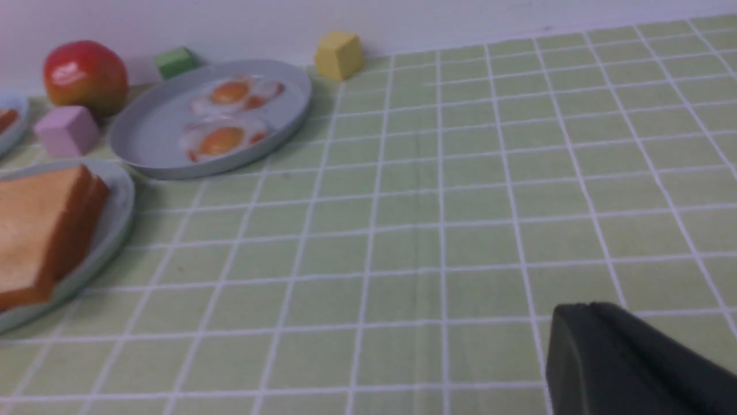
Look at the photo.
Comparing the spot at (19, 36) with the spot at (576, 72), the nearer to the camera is the spot at (576, 72).
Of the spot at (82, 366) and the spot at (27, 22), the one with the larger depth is the spot at (27, 22).
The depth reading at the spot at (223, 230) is 14.9 in.
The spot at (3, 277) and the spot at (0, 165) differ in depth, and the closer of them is the spot at (3, 277).
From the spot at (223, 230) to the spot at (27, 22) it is 15.5 in.
